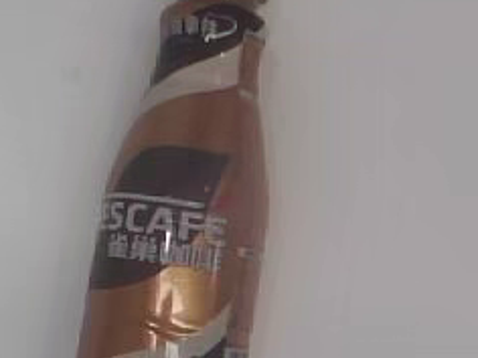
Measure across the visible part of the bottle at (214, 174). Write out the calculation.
Actual size: about 5.0 cm
Endpoints: (119, 160), (267, 183)
Apparent size = sqrt((267 - 119)^2 + (183 - 160)^2) = 150 px
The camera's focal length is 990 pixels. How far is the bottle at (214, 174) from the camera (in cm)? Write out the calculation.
Depth = focal length * actual size / apparent size = 990 * 5.0 / 150 = 33.0 cm
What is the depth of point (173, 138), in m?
0.319
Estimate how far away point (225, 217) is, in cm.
31.5
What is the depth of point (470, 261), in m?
0.372
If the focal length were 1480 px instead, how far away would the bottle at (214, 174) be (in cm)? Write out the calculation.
Depth = focal length * actual size / apparent size = 1480 * 5.0 / 150 = 49.3 cm
